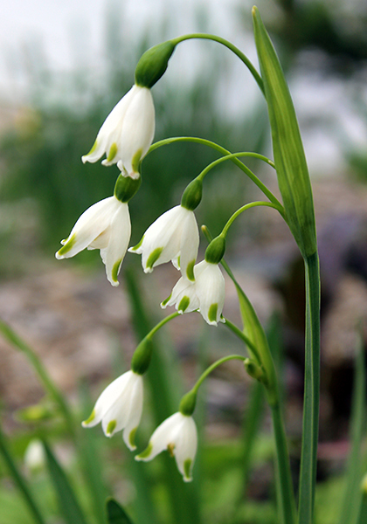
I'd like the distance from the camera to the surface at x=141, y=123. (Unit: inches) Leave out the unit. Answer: 5.6
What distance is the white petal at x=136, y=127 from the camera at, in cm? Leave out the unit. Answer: 14.1
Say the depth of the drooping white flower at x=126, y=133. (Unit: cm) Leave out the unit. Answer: 14.1
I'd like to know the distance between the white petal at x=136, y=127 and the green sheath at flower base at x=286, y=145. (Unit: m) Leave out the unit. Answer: 0.031
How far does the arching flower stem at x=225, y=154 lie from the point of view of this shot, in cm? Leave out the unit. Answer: 15.3
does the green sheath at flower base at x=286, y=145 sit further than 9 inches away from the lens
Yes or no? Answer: No
